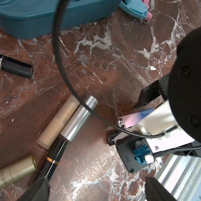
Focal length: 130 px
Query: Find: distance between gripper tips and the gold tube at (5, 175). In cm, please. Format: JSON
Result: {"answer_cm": 13.7}
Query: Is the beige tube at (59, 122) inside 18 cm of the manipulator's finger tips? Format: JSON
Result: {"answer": true}
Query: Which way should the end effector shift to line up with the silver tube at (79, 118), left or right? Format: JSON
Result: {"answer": "left"}
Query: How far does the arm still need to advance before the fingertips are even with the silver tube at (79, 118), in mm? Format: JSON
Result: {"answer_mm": 113}
